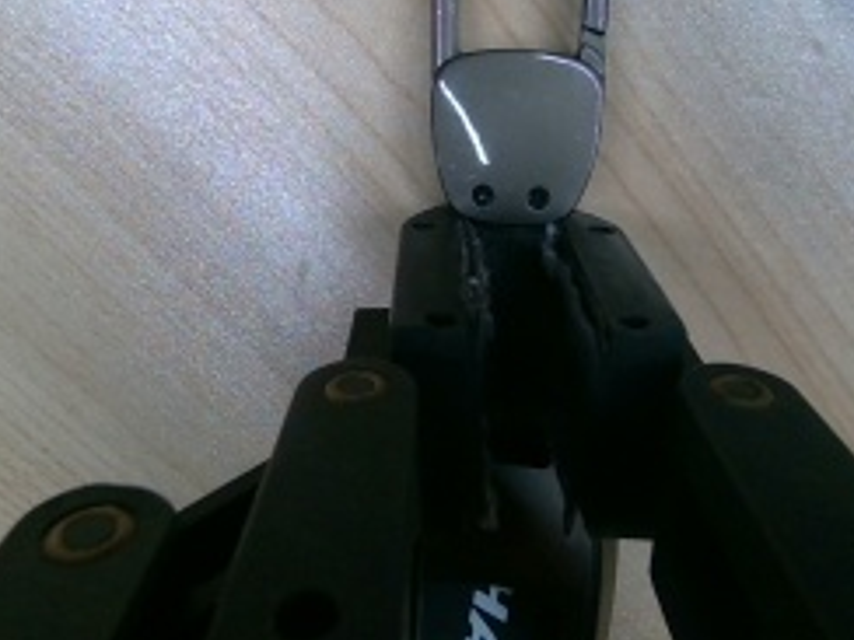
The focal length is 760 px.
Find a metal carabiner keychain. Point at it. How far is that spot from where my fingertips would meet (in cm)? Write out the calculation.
Where the fingertips would meet: pixel (503, 288), depth ≈ 11.2 cm
Metal carabiner keychain: pixel (519, 96), depth ≈ 8.1 cm
Ahead = object depth - fingertip depth = 8.1 - 11.2 = -3.1 cm
Right of the fingertips ≈ -0.1 cm
Down from the fingertips ≈ -2.2 cm
Straight-line distance = sqrt(ahead^2 + right^2 + down^2) = sqrt((-3.1)^2 + (-0.1)^2 + (-2.2)^2) = 3.8 cm
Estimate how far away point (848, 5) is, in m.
0.10
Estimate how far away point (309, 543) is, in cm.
5.4
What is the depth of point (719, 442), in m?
0.06
